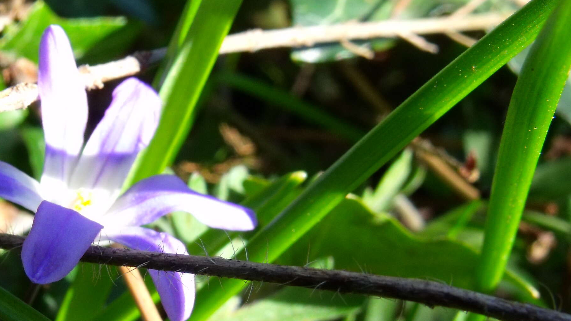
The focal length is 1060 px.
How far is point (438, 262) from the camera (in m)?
0.141
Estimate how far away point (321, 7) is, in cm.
18.4
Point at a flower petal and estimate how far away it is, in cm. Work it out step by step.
Pixel: (61, 105)
Endpoints: (56, 26), (63, 183)
Apparent span = √((63 - 56)² + (183 - 26)²) = 157 px
True span ≈ 1.8 cm
Depth = focal length × true span / apparent span = 1060 × 1.8 / 157 = 12.2 cm
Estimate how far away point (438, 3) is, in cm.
19.5
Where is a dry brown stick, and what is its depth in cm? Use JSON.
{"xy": [230, 44], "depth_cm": 14.7}
